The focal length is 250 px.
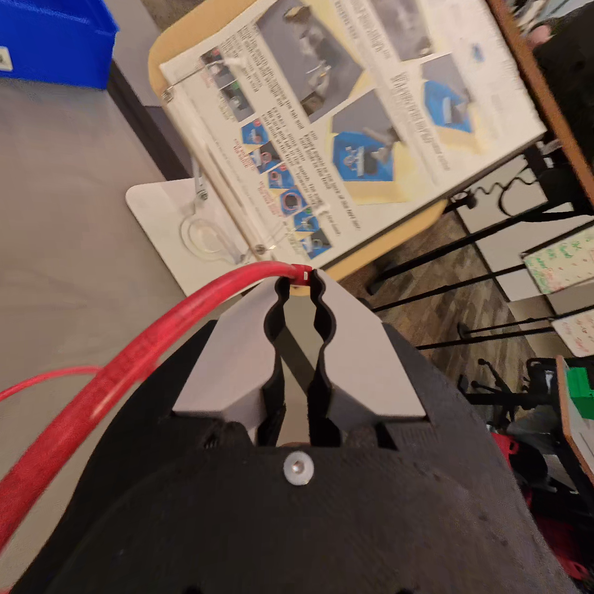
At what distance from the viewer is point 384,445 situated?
60 millimetres

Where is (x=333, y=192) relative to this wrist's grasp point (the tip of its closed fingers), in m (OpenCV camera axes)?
(0.042, -0.106, 0.137)

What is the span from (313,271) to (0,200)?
16.34 inches

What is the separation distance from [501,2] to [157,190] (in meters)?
1.350

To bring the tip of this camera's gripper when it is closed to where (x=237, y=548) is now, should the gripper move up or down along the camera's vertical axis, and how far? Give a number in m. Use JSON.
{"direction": "down", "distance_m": 0.055}

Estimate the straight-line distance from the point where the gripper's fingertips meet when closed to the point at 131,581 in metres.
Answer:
0.131

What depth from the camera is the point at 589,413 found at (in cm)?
163.5

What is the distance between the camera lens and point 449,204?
1628 millimetres

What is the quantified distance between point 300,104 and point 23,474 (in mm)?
347

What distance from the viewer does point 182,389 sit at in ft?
0.226

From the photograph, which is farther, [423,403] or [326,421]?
[326,421]

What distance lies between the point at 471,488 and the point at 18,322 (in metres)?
0.413

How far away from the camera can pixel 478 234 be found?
1.519 m

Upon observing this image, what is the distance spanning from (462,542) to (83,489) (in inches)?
2.76

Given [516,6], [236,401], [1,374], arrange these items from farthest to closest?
[516,6] → [1,374] → [236,401]

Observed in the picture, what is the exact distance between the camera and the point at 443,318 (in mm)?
2565

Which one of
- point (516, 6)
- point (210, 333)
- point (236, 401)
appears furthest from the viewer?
point (516, 6)

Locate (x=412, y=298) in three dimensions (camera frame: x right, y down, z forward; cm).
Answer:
(69.2, 0.6, 148.8)

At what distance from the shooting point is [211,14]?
0.904 ft

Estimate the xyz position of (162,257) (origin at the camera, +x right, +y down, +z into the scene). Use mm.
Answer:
(-208, -61, 386)

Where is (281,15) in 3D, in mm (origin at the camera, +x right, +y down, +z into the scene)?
(-16, -307, 272)

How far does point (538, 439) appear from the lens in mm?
2038

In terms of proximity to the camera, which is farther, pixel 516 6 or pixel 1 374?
pixel 516 6

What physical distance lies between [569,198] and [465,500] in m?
1.551

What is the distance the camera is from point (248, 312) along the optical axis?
0.323ft

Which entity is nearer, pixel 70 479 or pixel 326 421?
pixel 70 479

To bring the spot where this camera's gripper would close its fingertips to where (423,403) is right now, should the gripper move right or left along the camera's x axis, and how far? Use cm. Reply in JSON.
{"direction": "right", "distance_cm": 3.3}
